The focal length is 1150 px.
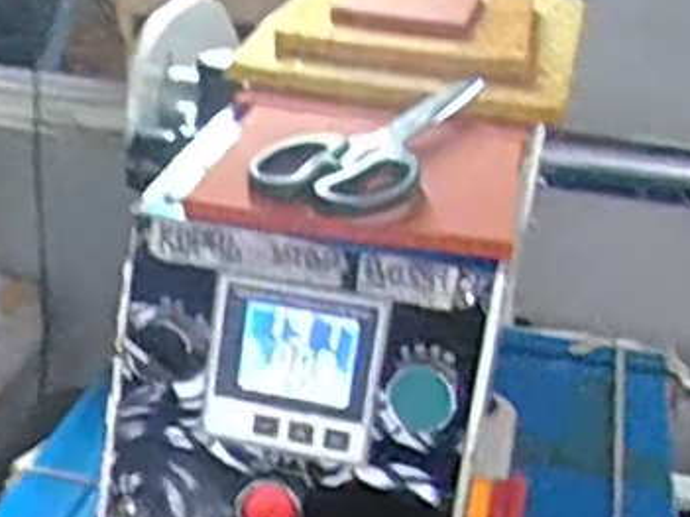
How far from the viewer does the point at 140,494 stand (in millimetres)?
495

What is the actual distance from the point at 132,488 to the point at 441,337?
152 mm

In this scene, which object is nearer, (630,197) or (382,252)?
(382,252)

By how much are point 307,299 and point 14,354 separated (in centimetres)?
97.7

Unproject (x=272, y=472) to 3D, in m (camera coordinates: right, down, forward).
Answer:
(-0.031, 0.090, 0.478)

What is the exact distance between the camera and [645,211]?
2.909 ft

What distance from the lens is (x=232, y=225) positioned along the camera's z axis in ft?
1.53

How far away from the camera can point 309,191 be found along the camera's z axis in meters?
0.47

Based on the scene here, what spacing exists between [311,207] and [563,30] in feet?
1.07

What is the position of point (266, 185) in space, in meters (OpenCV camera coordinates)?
(-0.033, -0.030, 0.475)

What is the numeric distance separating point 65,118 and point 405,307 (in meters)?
0.91

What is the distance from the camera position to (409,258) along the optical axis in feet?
1.50

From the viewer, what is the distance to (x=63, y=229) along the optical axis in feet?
4.34

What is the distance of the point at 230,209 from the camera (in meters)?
0.47

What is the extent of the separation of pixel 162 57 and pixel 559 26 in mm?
288

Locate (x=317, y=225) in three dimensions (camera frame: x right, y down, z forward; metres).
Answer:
(-0.011, -0.014, 0.465)

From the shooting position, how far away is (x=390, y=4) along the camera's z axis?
0.77 m

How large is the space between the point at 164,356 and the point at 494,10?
1.122ft

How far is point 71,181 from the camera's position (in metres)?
1.30
